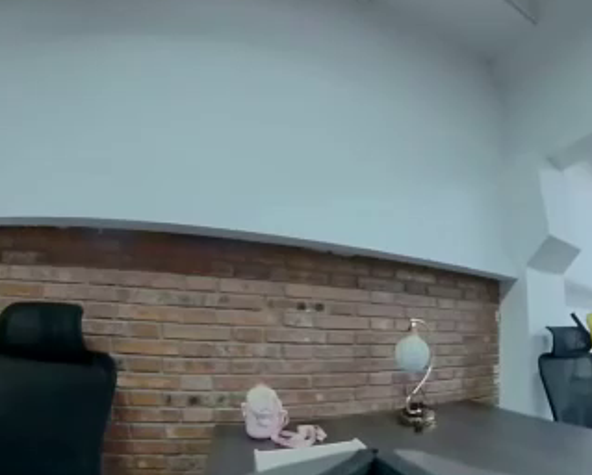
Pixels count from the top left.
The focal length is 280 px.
How much extra depth does the surface at [231, 141] have over the surface at [424, 438]? A rough figure will do. -> 0.42 meters
distance from camera to the surface at [500, 268]? A rough figure will do. -> 1.17 meters
Quick one: depth of the surface at [364, 429]? A rough figure will do. -> 0.78 meters
How far does the surface at [346, 418] lie from the point of view of this shot? A rough figure will do. -> 0.91 meters
distance camera the surface at [346, 282]
A rough figure will do. -> 1.13 meters
